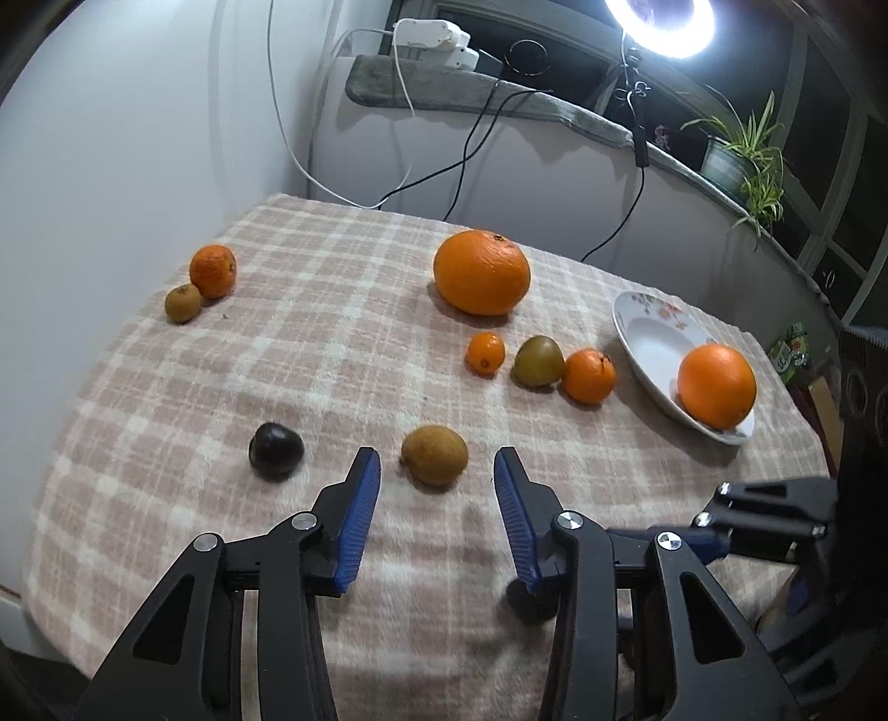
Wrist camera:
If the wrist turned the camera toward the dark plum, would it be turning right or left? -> Left
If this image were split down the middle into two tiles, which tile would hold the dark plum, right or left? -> Left
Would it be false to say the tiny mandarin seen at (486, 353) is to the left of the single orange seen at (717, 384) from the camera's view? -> No
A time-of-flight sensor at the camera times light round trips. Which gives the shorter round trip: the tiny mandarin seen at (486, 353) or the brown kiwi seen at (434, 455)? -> The brown kiwi
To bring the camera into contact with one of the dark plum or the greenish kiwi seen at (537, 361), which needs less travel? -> The dark plum
